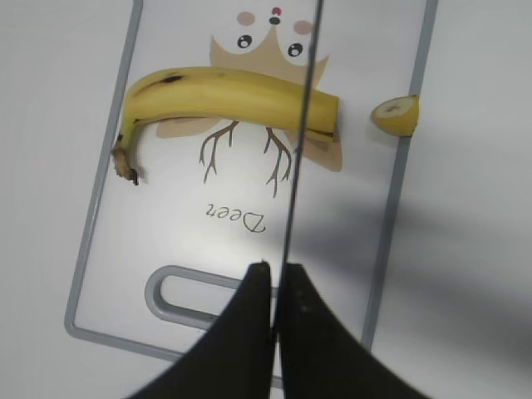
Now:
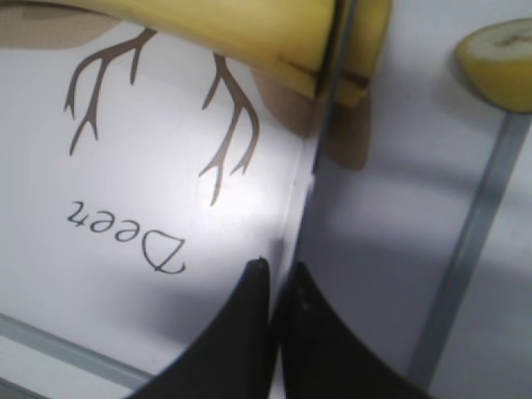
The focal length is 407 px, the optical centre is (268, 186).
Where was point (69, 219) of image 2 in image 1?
[207, 213]
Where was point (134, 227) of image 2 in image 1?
[238, 212]
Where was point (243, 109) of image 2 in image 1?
[283, 150]
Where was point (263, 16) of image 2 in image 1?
[291, 115]
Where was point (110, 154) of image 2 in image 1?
[223, 180]
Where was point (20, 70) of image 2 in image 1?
[176, 147]
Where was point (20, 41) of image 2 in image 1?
[175, 134]
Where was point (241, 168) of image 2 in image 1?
[285, 177]
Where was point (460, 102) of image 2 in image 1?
[379, 135]
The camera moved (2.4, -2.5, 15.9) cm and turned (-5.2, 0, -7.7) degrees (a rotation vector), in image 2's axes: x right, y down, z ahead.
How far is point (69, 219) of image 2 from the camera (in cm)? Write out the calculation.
Same point in image 1: (207, 213)
Lens distortion: small
Corrected for the turn = (207, 213) rotated by (5.2, 0, 7.7) degrees = (206, 168)
Shift in x = 206 - 69 = 137 px
Pixels from centre = 206 - 268 = -62 px
Depth = (focal length * move right - pixels from centre * move ahead) / shift = (407 * 2.4 - (-62) * 15.9) / 137 = (976.8 - (-985.8)) / 137 = 1962.6 / 137 = 14.3 cm
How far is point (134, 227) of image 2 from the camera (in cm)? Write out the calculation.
Same point in image 1: (238, 212)
Lens distortion: small
Corrected for the turn = (238, 212) rotated by (5.2, 0, 7.7) degrees = (237, 171)
Shift in x = 237 - 134 = 103 px
Pixels from centre = 237 - 268 = -31 px
Depth = (focal length * move right - pixels from centre * move ahead) / shift = (407 * 2.4 - (-31) * 15.9) / 103 = (976.8 - (-492.9)) / 103 = 1469.7 / 103 = 14.3 cm
